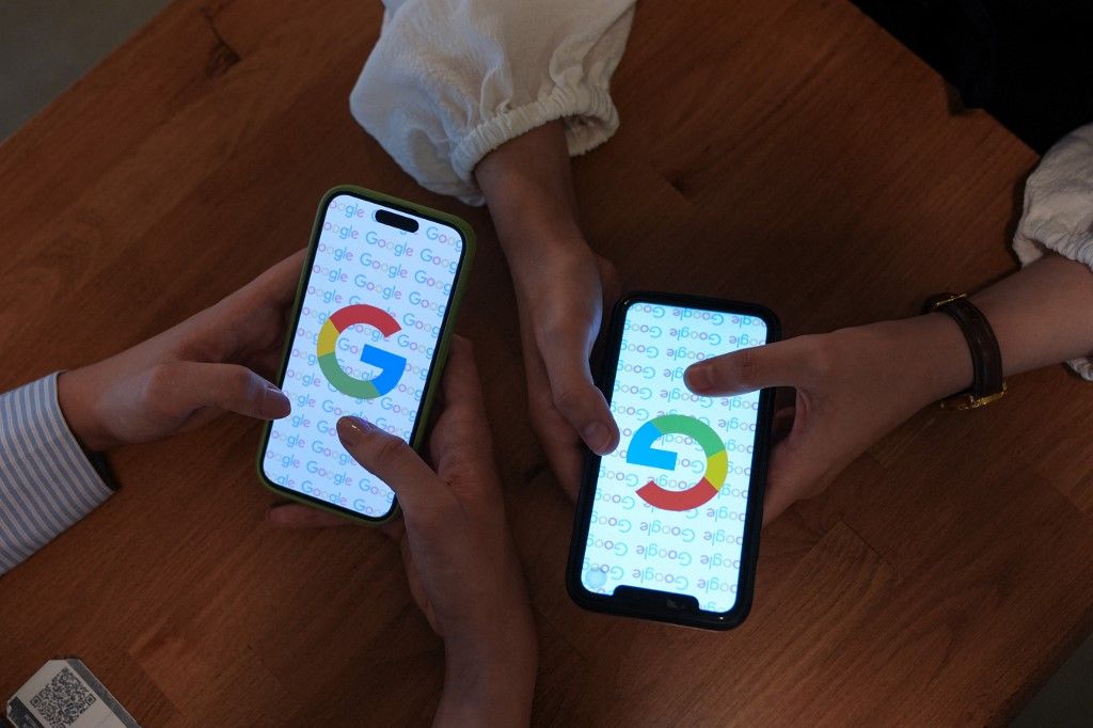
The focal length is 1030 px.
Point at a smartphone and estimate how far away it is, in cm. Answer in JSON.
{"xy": [363, 344], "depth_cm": 49.5}
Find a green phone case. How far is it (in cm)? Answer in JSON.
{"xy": [440, 346], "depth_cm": 49.0}
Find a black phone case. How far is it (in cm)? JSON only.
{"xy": [756, 488], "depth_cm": 47.2}
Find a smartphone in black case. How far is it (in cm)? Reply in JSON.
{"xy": [675, 470], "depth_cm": 47.9}
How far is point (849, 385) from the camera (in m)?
0.47
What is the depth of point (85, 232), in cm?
52.0
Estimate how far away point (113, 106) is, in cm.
52.2
